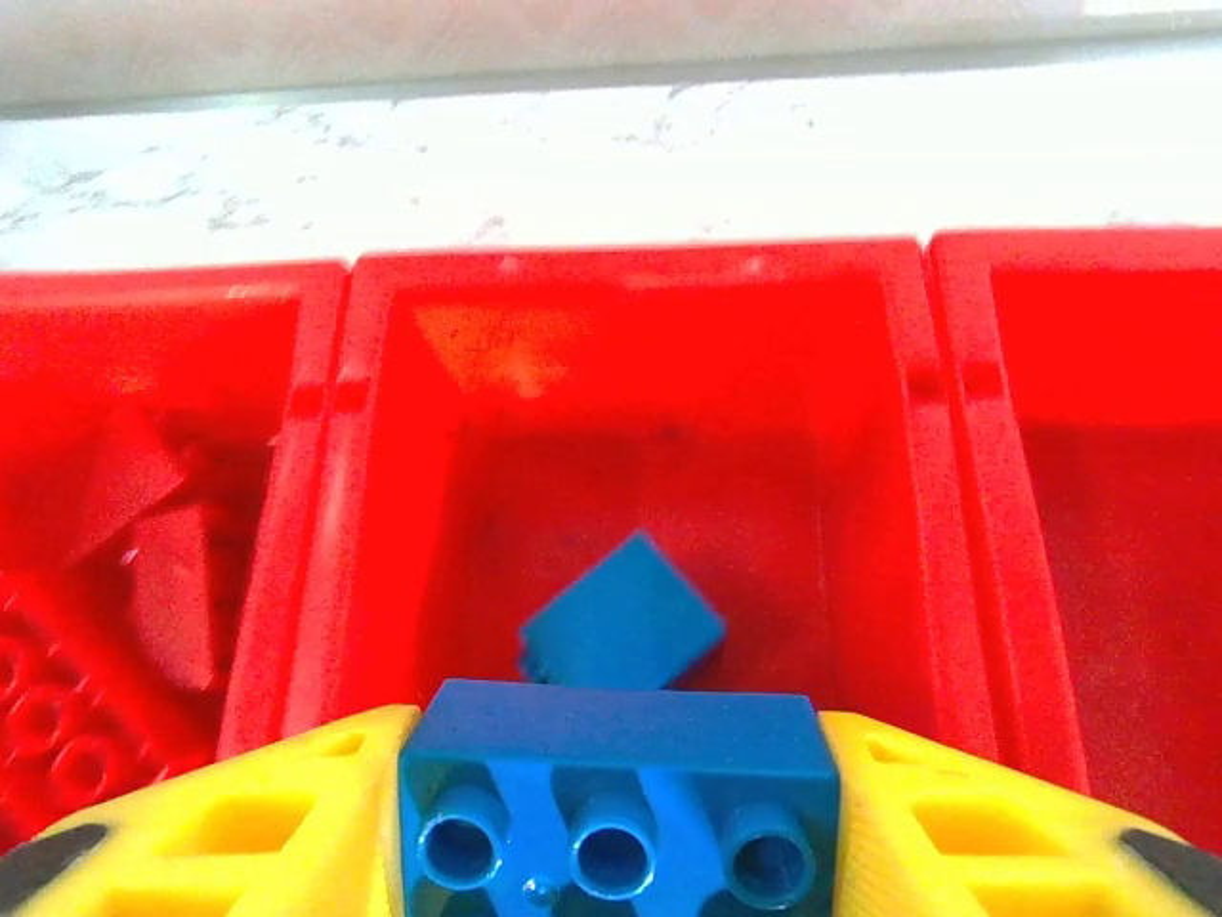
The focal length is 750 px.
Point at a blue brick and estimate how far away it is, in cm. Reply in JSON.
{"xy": [621, 765], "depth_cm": 7.5}
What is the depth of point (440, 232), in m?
0.261
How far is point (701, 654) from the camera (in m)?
0.170
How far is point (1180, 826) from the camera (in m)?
0.177
